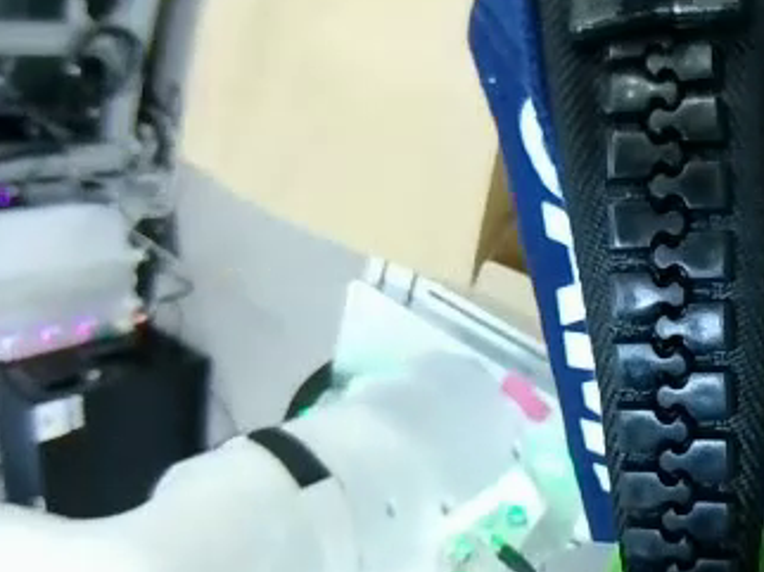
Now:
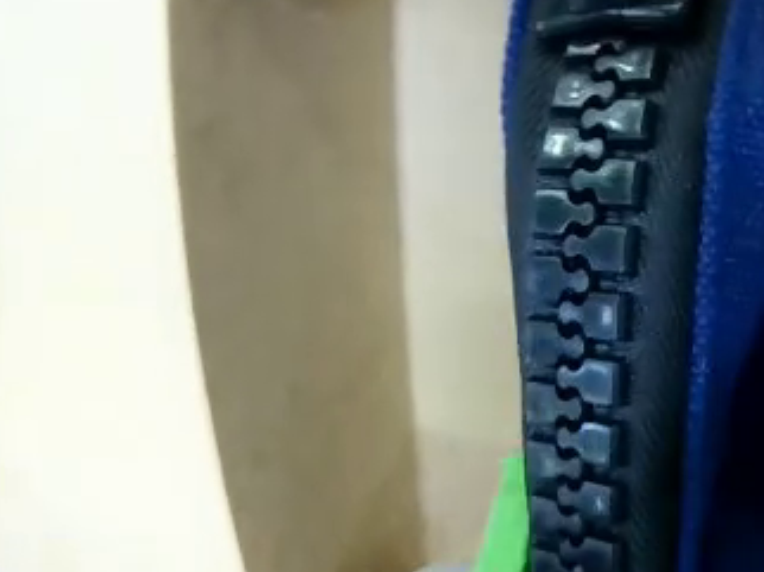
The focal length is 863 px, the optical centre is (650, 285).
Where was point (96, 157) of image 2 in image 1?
out of view
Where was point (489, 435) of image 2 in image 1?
hidden
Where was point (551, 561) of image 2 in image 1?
on the gripper
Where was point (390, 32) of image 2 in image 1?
out of view
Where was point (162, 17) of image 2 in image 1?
out of view
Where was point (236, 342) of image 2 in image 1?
out of view
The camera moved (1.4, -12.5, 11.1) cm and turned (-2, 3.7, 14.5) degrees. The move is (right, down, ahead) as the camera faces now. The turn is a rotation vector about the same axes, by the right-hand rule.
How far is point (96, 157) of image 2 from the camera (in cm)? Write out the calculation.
Same point in image 1: out of view, so can't triangulate
Depth ≈ 16.8 cm
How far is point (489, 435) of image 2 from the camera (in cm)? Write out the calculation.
Same point in image 1: hidden, so can't triangulate
Depth ≈ 25.7 cm
